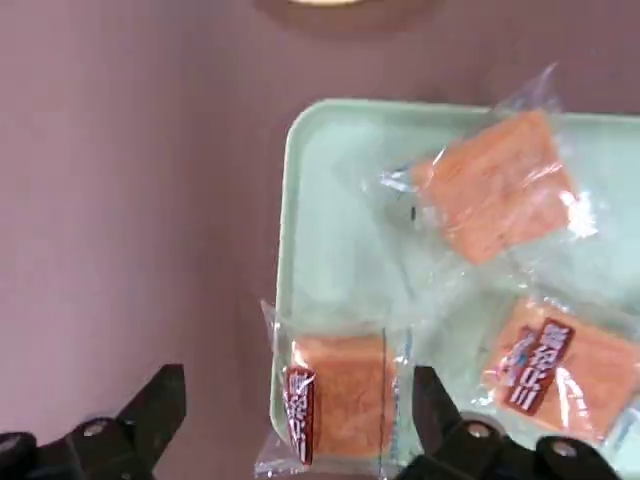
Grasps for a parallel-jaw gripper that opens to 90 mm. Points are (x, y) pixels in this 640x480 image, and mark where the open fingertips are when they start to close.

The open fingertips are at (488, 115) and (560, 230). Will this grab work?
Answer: Yes

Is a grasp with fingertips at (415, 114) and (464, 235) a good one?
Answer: No

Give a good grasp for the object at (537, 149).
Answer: [[460, 130], [518, 249]]

